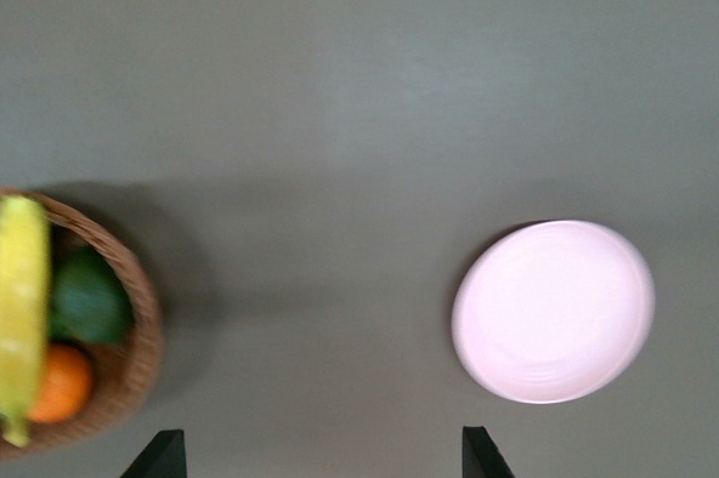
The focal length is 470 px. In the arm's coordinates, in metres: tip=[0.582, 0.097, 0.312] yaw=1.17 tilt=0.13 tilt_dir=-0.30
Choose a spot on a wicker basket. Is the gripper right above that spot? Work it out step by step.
Wicker basket: at (126, 366)
Going straight down, the gripper lands at: (336, 246)
Error right in the image ~ -0.208 m
Error up in the image ~ -0.110 m
Image right, in the arm's axes = (cos(yaw), sin(yaw)) = (cos(1.17), sin(1.17)) = (0.390, 0.921)
Image up, in the arm's axes = (-sin(yaw), cos(yaw)) = (-0.921, 0.390)
Move = error right * image right + error up * image up = -0.208 * (0.390, 0.921) + (-0.110) * (-0.921, 0.390) = (0.020, -0.234) m
Goal = tip + move = (0.582, 0.097) + (0.020, -0.234) = (0.602, -0.137) m
Distance to move = sqrt(0.020**2 + (-0.234)**2) = 0.235 m
Lined up (within 0.02 m)? 0.235 >= 0.02, so no
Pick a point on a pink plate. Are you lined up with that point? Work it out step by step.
Pink plate: at (553, 312)
Going straight down, the gripper lands at: (336, 246)
Error right in the image ~ 0.225 m
Error up in the image ~ -0.072 m
Image right, in the arm's axes = (cos(yaw), sin(yaw)) = (cos(1.17), sin(1.17)) = (0.390, 0.921)
Image up, in the arm's axes = (-sin(yaw), cos(yaw)) = (-0.921, 0.390)
Move = error right * image right + error up * image up = 0.225 * (0.390, 0.921) + (-0.072) * (-0.921, 0.390) = (0.154, 0.179) m
Goal = tip + move = (0.582, 0.097) + (0.154, 0.179) = (0.736, 0.276) m
Distance to move = sqrt(0.154**2 + 0.179**2) = 0.236 m
Lined up (within 0.02 m)? 0.236 >= 0.02, so no
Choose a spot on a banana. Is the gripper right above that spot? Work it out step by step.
Banana: at (18, 272)
Going straight down, the gripper lands at: (336, 246)
Error right in the image ~ -0.252 m
Error up in the image ~ 0.003 m
Image right, in the arm's axes = (cos(yaw), sin(yaw)) = (cos(1.17), sin(1.17)) = (0.390, 0.921)
Image up, in the arm's axes = (-sin(yaw), cos(yaw)) = (-0.921, 0.390)
Move = error right * image right + error up * image up = -0.252 * (0.390, 0.921) + 0.003 * (-0.921, 0.390) = (-0.101, -0.231) m
Goal = tip + move = (0.582, 0.097) + (-0.101, -0.231) = (0.481, -0.134) m
Distance to move = sqrt((-0.101)**2 + (-0.231)**2) = 0.252 m
Lined up (within 0.02 m)? 0.252 >= 0.02, so no
